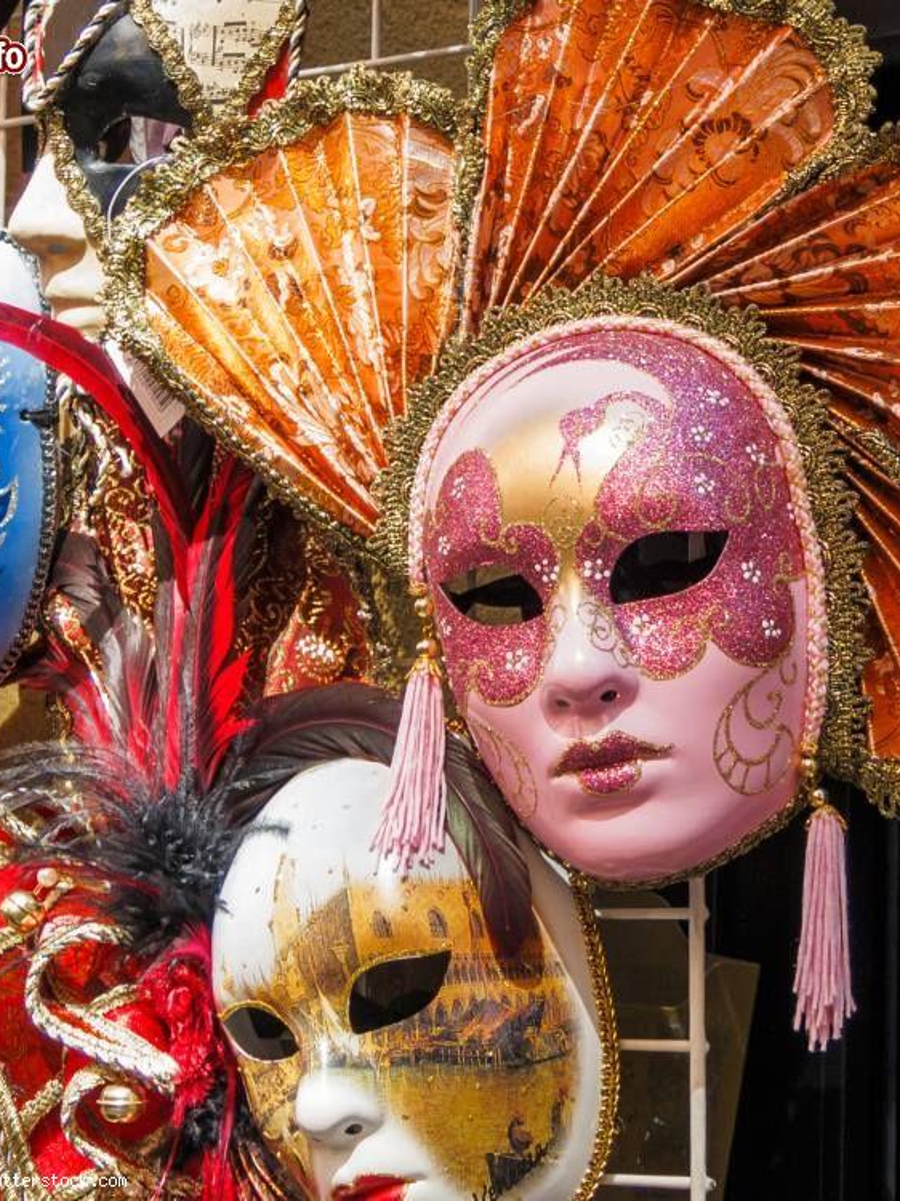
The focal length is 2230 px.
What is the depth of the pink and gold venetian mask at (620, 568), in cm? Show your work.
Endpoints: (620, 319), (620, 883)
True span ~ 29.5 cm
Span in the image = 883 - 319 = 564 px
Distance from the camera = focal length * true span / span in the image = 2230 * 29.5 / 564 = 116.6 cm
